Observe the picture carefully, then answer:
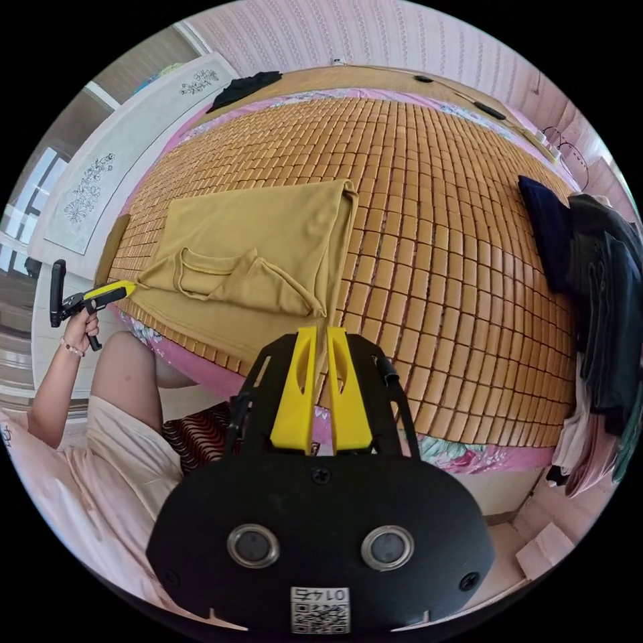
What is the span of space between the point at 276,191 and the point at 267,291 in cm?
18.6

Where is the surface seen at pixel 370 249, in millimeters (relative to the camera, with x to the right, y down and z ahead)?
(61, -100, 228)

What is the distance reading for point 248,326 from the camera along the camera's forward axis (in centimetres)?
24.3

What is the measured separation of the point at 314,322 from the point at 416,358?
0.422ft

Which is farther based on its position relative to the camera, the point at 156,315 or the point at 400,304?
the point at 156,315

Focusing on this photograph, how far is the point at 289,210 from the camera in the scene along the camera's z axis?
0.255 metres

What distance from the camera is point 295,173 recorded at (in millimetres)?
282

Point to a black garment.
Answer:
(245, 84)

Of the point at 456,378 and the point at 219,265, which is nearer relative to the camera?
the point at 456,378

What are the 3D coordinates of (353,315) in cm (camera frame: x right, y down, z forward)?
(3.6, -1.3, 22.0)

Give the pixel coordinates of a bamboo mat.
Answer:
(441, 234)

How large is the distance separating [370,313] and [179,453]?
42.6 centimetres

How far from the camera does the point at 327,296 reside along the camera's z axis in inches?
8.93

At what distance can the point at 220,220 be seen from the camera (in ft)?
0.951

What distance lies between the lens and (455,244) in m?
0.207

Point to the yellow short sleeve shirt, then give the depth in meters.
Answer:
(268, 222), 0.265 meters

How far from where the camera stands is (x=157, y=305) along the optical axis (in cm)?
29.3

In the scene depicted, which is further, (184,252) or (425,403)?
(184,252)

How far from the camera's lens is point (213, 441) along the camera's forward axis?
322mm

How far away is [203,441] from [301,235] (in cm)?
43.7
